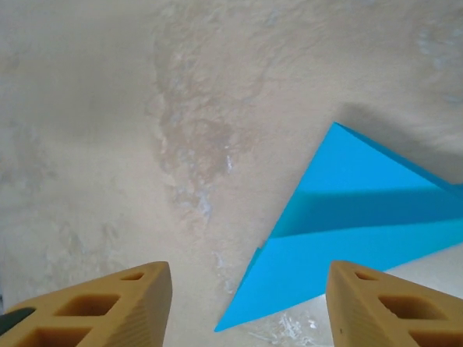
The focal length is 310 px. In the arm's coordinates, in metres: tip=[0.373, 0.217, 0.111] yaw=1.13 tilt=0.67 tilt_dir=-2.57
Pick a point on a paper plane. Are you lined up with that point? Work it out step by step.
Paper plane: pixel (366, 221)
Where the gripper would land if lowered vertically: (339, 211)
Offset right in the picture ≈ 0.014 m
Offset up in the picture ≈ -0.002 m
Picture right, in the arm's axes = (cos(yaw), sin(yaw)) = (cos(1.13), sin(1.13)) = (0.427, 0.904)
Picture up, in the arm's axes = (-sin(yaw), cos(yaw)) = (-0.904, 0.427)
Move = offset right × picture right + offset up × picture up = 0.014 × (0.427, 0.904) + (-0.002) × (-0.904, 0.427) = (0.008, 0.012) m
Goal = tip + move = (0.373, 0.217) + (0.008, 0.012) = (0.381, 0.229) m
Distance to move = √(0.008² + 0.012²) = 0.014 m
Lined up (within 0.02 m)? 0.014 < 0.02, so yes
